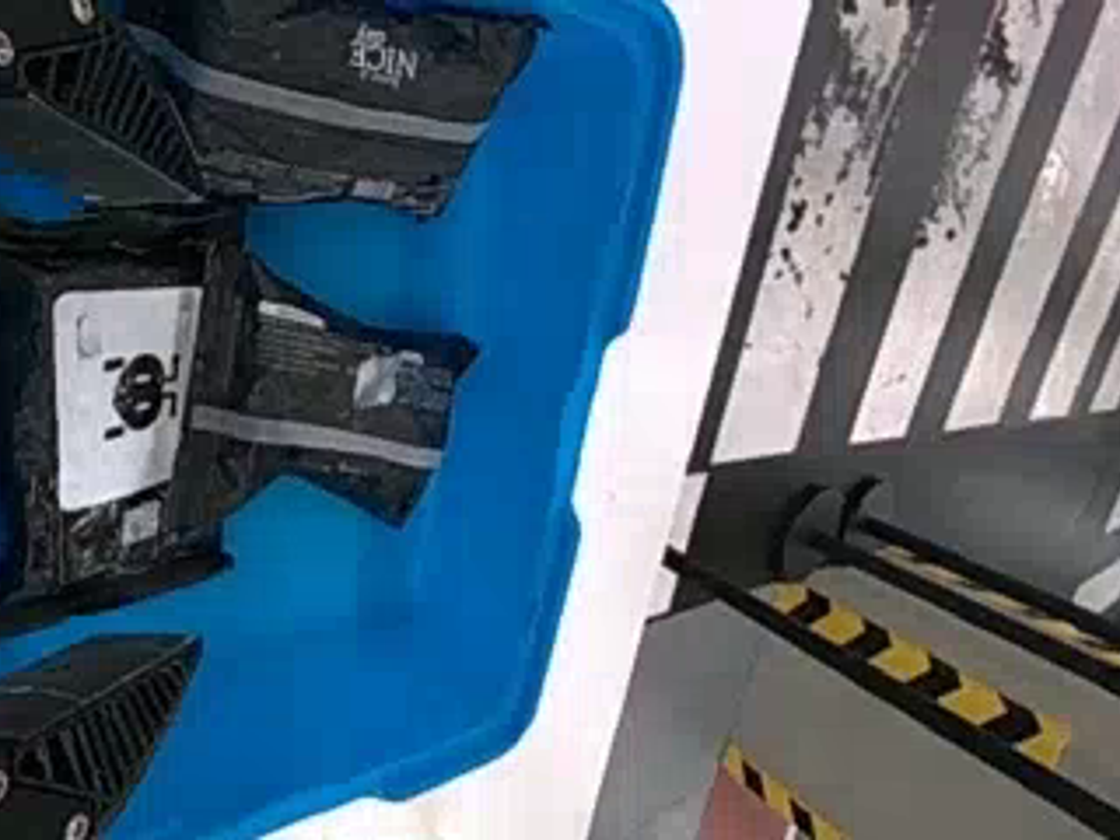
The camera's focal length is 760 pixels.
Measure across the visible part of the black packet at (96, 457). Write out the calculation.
Real size ~ 12.7 cm
Edge pixels: (96, 215), (96, 610)
Size in the image = 610 - 215 = 395 px
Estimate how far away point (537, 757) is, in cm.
50.7
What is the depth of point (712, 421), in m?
1.876
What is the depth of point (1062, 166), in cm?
264.1
